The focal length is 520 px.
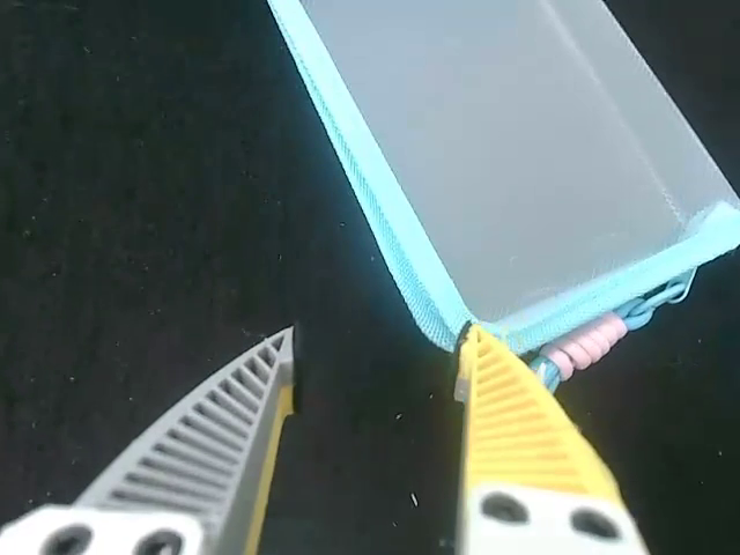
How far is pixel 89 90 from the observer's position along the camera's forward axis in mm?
232

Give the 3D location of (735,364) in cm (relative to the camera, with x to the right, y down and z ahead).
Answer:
(15.0, 3.7, 20.8)

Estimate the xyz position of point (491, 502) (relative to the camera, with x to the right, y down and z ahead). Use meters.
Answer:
(0.020, 0.034, 0.078)

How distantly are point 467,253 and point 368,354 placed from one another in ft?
0.188

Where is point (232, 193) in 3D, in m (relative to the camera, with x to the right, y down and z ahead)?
(-0.052, -0.032, 0.220)

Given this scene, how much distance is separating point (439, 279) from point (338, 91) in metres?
0.085

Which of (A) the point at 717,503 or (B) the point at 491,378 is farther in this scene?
(A) the point at 717,503

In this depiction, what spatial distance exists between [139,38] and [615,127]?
0.217 metres

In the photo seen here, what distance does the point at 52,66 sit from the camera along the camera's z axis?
0.235 meters

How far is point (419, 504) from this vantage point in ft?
0.618

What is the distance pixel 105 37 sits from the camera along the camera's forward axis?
0.240 m

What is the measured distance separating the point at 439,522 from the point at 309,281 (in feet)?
0.329

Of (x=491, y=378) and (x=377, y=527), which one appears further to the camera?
(x=377, y=527)

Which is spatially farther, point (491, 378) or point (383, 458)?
point (383, 458)

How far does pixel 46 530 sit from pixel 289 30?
0.199 m

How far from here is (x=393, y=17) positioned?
245mm

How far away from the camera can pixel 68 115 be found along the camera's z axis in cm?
22.8

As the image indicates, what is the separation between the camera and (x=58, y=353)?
0.655 feet

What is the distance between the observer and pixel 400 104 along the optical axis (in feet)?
0.761

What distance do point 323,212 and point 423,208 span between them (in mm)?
42

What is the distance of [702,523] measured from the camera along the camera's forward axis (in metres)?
0.190
